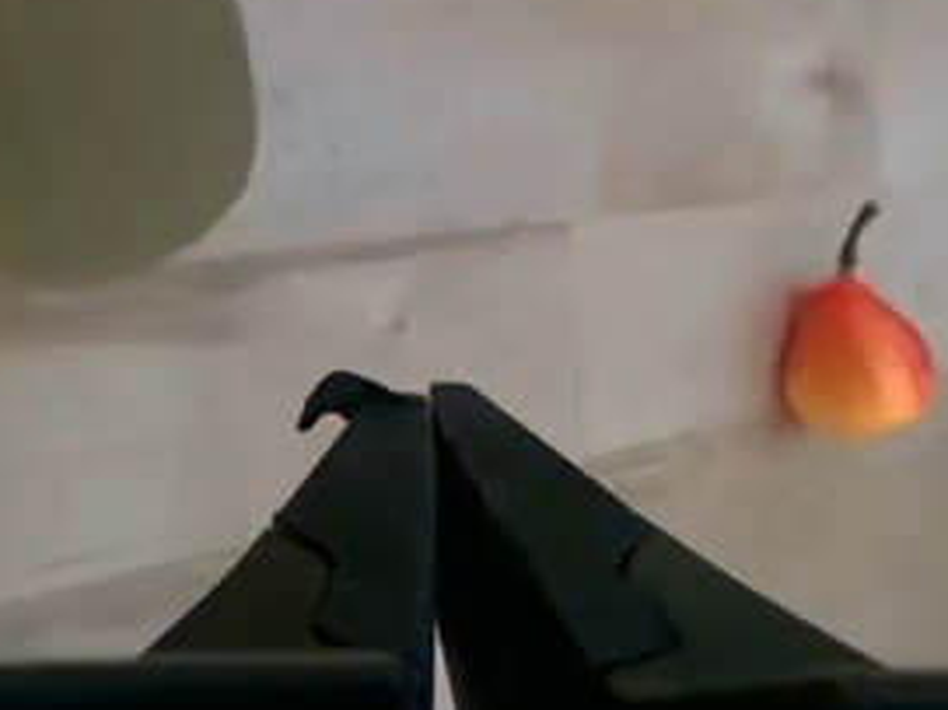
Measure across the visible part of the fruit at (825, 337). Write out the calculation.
Actual size ≈ 2.4 cm
Edges: (786, 352), (898, 311)
Size in pixels = √((898 - 786)² + (352 - 311)²) = 119 px
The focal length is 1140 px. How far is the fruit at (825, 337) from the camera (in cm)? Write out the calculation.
Depth = focal length · actual size / size in pixels = 1140 · 2.4 / 119 = 23.0 cm
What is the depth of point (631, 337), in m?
0.228
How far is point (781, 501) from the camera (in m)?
0.252
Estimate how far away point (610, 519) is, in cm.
7.6
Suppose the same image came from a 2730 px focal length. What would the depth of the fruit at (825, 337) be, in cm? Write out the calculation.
Depth = focal length · actual size / size in pixels = 2730 · 2.4 / 119 = 55.1 cm
